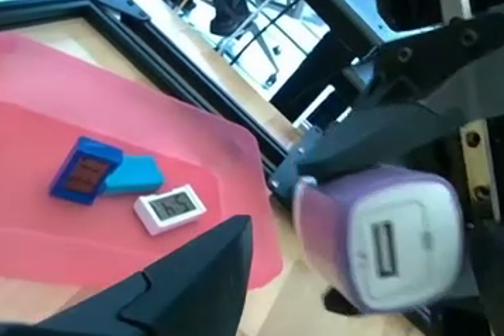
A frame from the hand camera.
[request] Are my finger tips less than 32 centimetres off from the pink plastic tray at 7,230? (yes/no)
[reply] Yes.
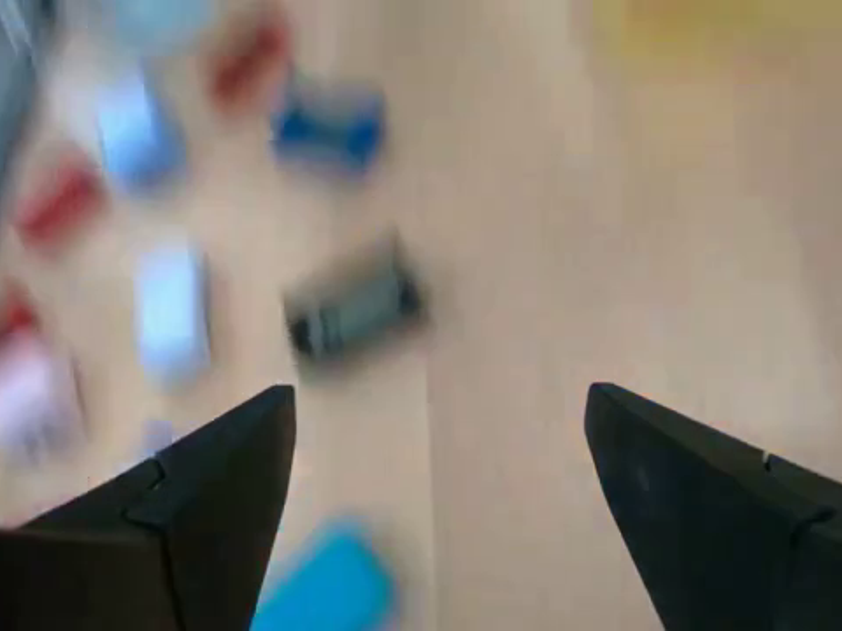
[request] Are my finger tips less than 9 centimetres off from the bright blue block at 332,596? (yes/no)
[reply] No.
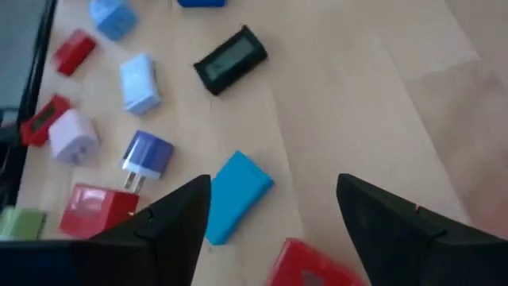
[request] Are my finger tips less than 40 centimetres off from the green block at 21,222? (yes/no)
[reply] Yes.
